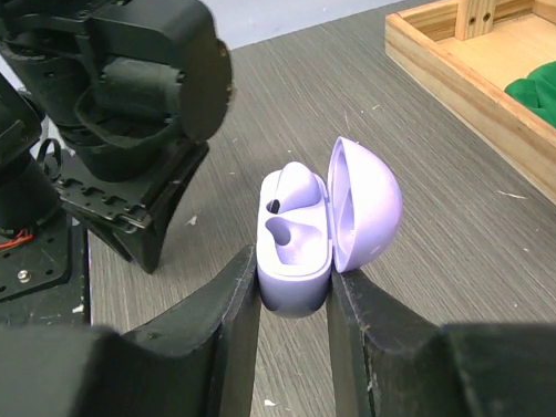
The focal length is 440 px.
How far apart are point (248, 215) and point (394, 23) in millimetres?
310

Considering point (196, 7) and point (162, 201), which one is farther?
point (162, 201)

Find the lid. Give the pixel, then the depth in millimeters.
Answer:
(367, 205), 107 millimeters

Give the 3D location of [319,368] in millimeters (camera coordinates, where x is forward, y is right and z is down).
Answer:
(298, 29, 110)

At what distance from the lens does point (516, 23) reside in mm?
566

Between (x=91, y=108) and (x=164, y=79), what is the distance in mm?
60

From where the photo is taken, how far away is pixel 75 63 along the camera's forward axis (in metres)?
0.232

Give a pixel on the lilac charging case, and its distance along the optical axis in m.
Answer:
(297, 249), 0.121 m

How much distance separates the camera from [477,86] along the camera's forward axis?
409 mm

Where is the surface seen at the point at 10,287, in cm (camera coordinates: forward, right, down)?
(38.3, -23.0, 6.8)

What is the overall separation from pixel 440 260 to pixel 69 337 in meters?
0.340

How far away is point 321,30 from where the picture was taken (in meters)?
0.651

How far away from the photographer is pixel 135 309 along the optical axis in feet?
1.174

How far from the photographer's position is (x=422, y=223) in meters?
0.369

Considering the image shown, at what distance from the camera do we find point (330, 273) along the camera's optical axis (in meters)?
0.115

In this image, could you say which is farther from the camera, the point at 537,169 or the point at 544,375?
the point at 537,169

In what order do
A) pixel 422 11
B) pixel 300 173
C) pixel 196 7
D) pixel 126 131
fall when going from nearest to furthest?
pixel 300 173
pixel 196 7
pixel 126 131
pixel 422 11

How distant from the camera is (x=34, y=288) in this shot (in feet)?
1.251

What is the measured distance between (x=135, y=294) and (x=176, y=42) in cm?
23.7
